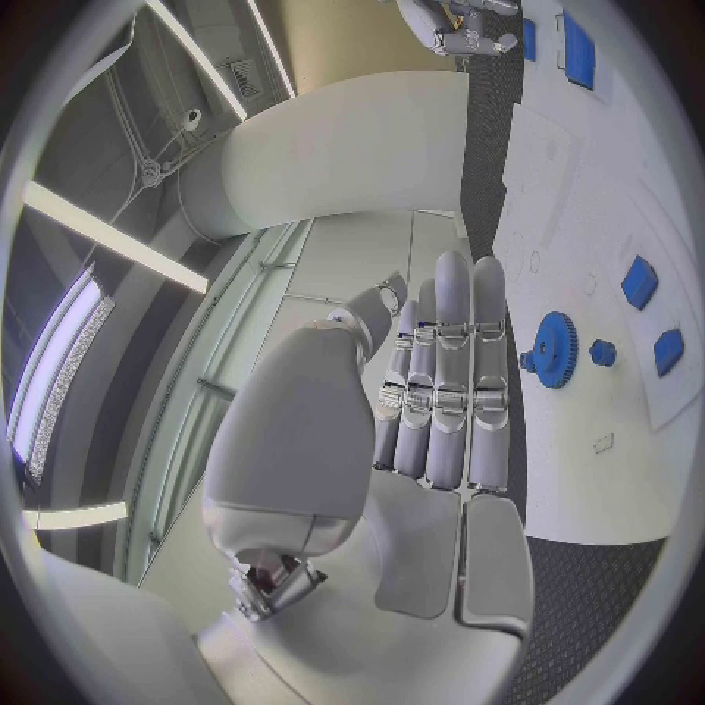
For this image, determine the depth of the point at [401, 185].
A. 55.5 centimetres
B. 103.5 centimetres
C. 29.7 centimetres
B
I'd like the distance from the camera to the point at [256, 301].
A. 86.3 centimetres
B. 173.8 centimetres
B
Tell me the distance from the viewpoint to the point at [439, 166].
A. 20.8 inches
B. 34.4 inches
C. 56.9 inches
B
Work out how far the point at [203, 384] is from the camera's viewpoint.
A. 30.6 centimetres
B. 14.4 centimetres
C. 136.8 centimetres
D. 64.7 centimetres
C
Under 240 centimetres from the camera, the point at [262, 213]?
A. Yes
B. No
A
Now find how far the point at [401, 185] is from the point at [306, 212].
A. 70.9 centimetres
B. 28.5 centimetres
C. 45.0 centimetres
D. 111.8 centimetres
A
